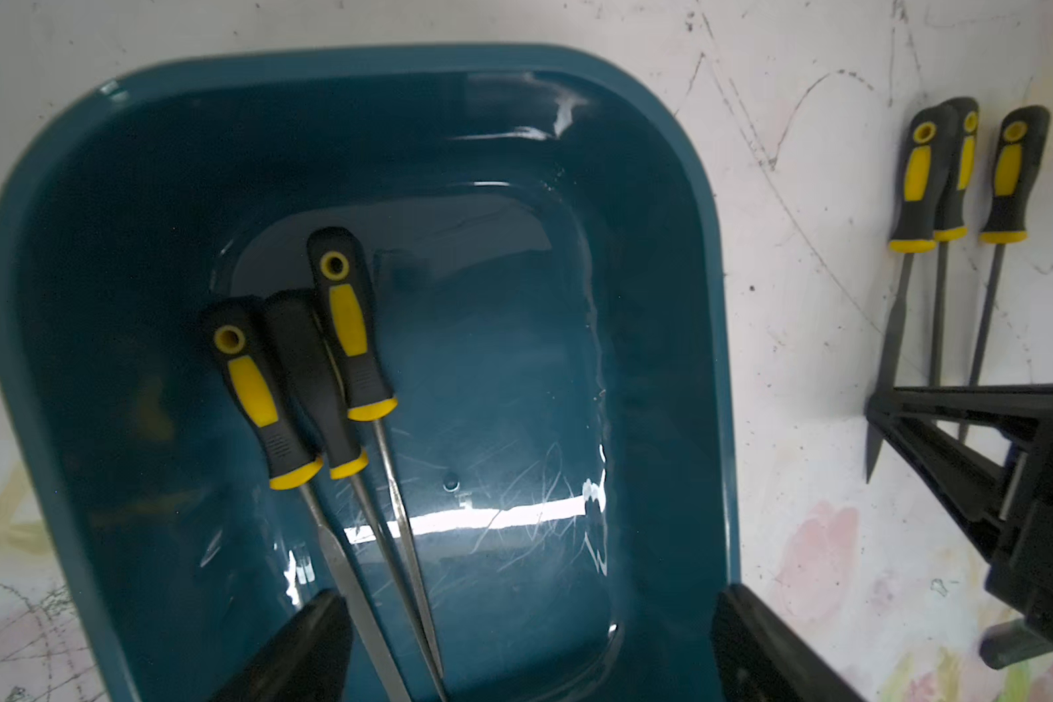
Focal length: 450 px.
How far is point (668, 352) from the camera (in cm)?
14.8
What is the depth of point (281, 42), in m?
0.15
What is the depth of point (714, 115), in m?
0.19
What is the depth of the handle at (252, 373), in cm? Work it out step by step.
Actual size ≈ 6.1 cm
Edges: (224, 300), (297, 486)
Size in the image = √((297 - 224)² + (486 - 300)²) = 200 px
Depth = focal length × actual size / size in the image = 450 × 6.1 / 200 = 13.7 cm
